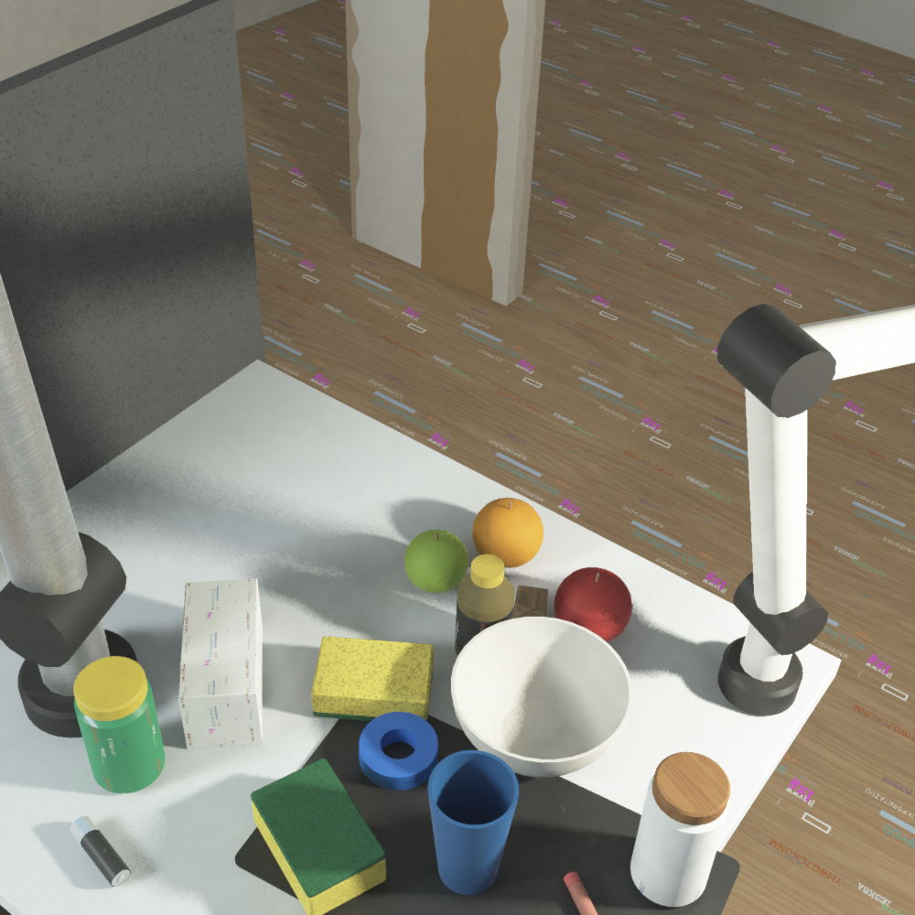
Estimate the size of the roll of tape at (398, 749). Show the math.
Actual size ≈ 7.1 cm
Edges: (398, 712), (398, 790)
Apparent size = 790 - 712 = 78 px
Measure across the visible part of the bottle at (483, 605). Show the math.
Actual size ≈ 5.2 cm
Edges: (456, 604), (513, 607)
Apparent size = √((513 - 456)² + (607 - 604)²) = 57 px
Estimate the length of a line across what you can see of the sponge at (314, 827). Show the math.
Actual size ≈ 11.2 cm
Edges: (285, 776), (353, 896)
Apparent size = √((353 - 285)² + (896 - 776)²) = 138 px
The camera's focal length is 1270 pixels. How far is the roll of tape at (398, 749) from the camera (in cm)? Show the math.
Distance = focal length × actual size / apparent size = 1270 × 7.1 / 78 = 115.6 cm
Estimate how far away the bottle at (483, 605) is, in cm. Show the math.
Distance = focal length × actual size / apparent size = 1270 × 5.2 / 57 = 115.9 cm
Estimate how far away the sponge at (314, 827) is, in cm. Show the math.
Distance = focal length × actual size / apparent size = 1270 × 11.2 / 138 = 103.1 cm
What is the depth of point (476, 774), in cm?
100.7
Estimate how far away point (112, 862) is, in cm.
102.1
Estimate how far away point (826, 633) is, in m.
2.203
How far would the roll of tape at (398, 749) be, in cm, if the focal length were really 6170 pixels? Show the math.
Distance = focal length × actual size / apparent size = 6170 × 7.1 / 78 = 561.6 cm
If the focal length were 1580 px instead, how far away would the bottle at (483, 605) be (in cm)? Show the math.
Distance = focal length × actual size / apparent size = 1580 × 5.2 / 57 = 144.1 cm
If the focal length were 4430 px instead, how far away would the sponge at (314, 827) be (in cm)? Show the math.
Distance = focal length × actual size / apparent size = 4430 × 11.2 / 138 = 359.5 cm
